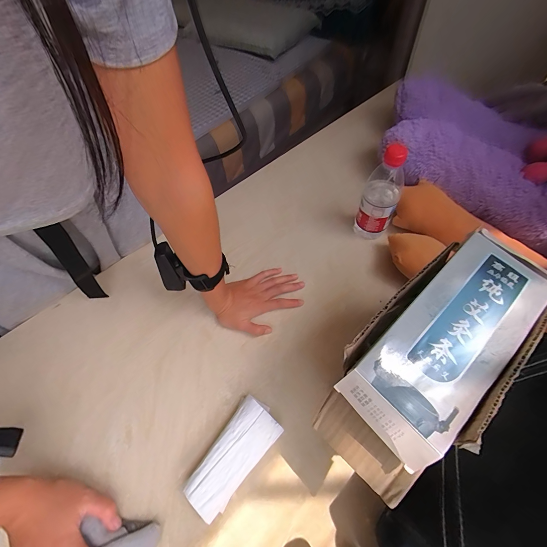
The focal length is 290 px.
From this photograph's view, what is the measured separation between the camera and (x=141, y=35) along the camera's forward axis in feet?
0.58

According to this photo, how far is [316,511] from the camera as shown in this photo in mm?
341

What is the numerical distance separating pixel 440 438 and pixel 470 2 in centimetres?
73.1

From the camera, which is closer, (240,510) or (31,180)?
(31,180)

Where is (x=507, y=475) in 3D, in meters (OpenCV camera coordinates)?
(0.239, 0.206, 0.292)

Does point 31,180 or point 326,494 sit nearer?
point 31,180

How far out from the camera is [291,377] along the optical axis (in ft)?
1.40

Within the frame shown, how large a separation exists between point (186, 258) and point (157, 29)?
0.22 m

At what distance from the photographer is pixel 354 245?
565 millimetres

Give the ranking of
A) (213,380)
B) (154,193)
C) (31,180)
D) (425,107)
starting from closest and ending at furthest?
(31,180) < (154,193) < (213,380) < (425,107)

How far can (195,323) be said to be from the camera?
0.48m

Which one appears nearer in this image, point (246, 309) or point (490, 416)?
point (490, 416)

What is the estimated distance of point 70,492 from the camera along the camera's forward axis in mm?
328

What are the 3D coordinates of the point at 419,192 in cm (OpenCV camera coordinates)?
(26.7, -14.7, 52.0)

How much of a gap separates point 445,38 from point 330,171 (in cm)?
37.4

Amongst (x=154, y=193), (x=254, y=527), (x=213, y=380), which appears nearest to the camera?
(x=154, y=193)

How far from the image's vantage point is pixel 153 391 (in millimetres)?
423

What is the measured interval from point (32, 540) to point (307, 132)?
5.219 ft

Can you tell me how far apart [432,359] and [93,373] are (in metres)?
0.47

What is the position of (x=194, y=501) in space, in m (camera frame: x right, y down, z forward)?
(-0.090, 0.262, 0.328)

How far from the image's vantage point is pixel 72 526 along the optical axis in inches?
12.22

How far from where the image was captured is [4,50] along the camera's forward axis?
5.63 inches

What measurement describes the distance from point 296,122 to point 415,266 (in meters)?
1.20
